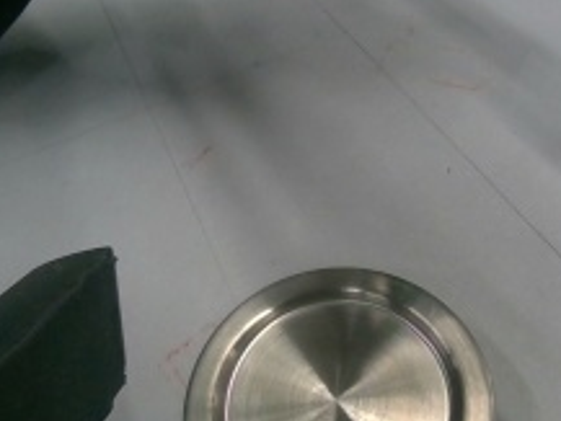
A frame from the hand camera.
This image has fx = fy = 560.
> the depth at the spot at (500,313)? (Unit: cm) Just the number.
15.2
> Could you estimate how much farther the spot at (288,60) is from the camera than the spot at (497,122)? (Unit: cm) Just the number.
4.5
> From the camera, how far is the spot at (117,251)? (Unit: cm) Just the number.
19.2
> From where the camera is, is the spot at (355,386) the more distant one compared to the spot at (502,311)?
No
> What's the distance to the spot at (205,365) from the camera position? (Unit: cm) Just the number.
13.9
